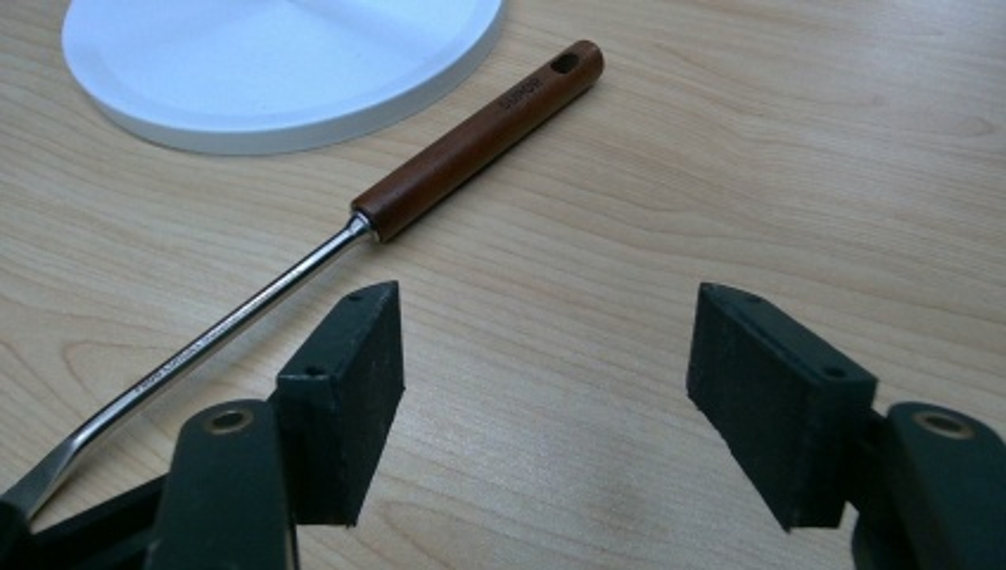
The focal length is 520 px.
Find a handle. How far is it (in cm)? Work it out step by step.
Location: (421, 184)
Edges: (469, 119), (496, 155)
Size in the image = √((496 − 469)² + (155 − 119)²) = 45 px
Physical size ≈ 1.6 cm
Depth = focal length × physical size / size in the image = 520 × 1.6 / 45 = 18.5 cm
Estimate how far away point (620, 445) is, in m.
0.14
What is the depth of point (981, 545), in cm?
4.8
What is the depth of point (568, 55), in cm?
21.0
